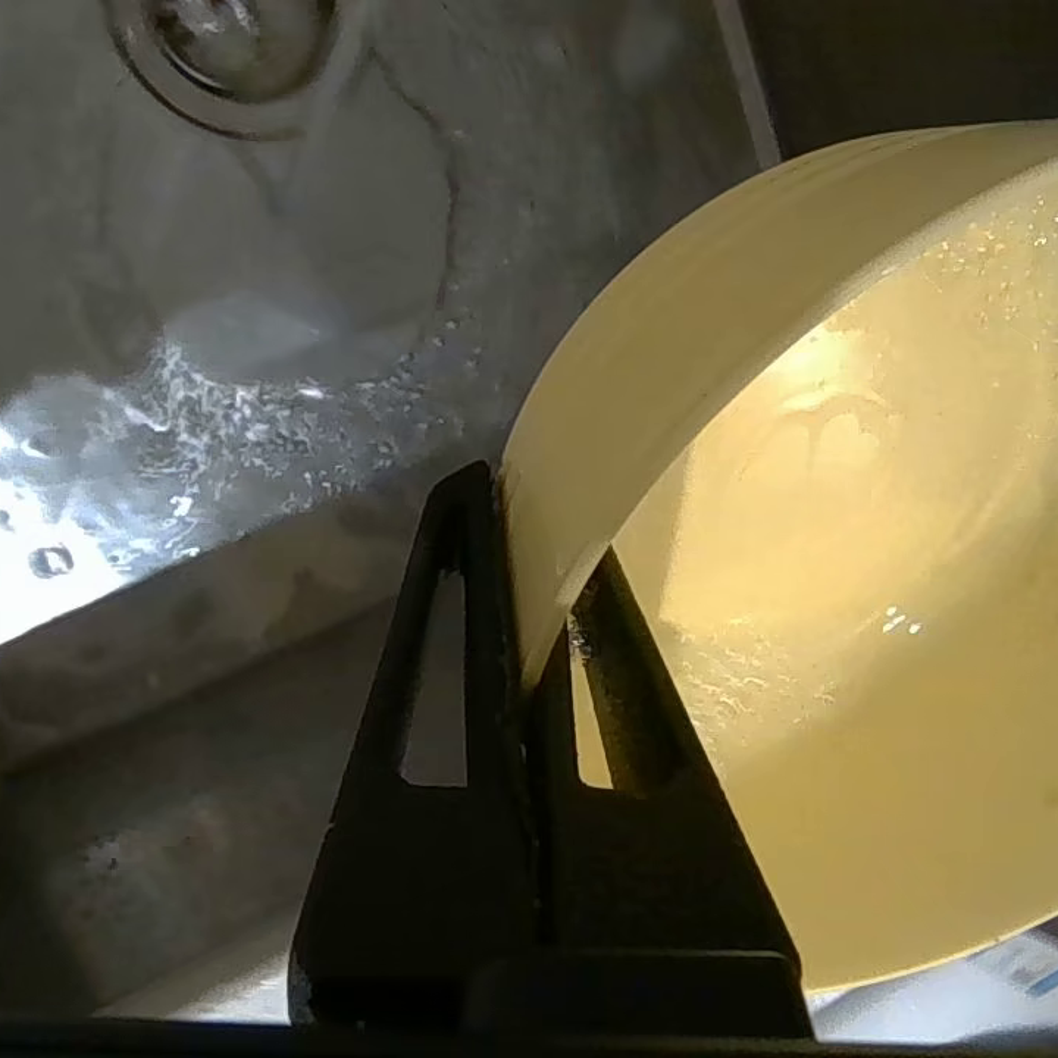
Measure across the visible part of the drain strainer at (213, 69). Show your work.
Physical size ≈ 8.9 cm
Edges: (132, 69), (321, 69)
Size in the image = 321 − 132 = 189 px
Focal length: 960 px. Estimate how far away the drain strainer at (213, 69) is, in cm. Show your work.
Depth = focal length × physical size ÷ size in the image = 960 × 8.9 ÷ 189 = 45.2 cm
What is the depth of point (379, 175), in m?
0.478
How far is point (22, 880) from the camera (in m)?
0.332
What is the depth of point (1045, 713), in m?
0.158
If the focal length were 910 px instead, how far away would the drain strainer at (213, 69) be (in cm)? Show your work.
Depth = focal length × physical size ÷ size in the image = 910 × 8.9 ÷ 189 = 42.9 cm
